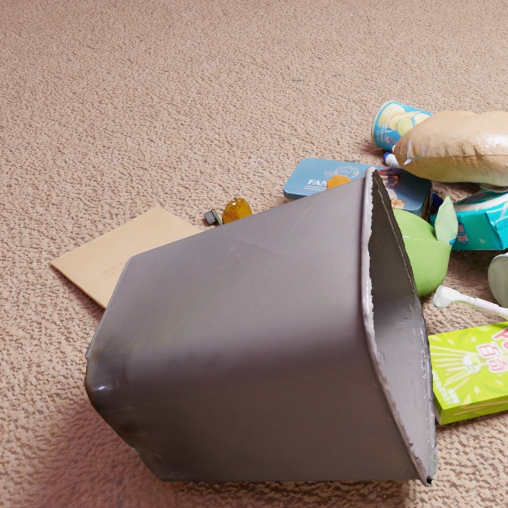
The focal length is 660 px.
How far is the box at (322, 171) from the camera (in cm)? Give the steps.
Endpoints: (288, 178), (430, 197)
True size ≈ 17.4 cm
Size in the image = √((430 - 288)² + (197 - 178)²) = 143 px
Depth = focal length × true size / size in the image = 660 × 17.4 / 143 = 80.3 cm
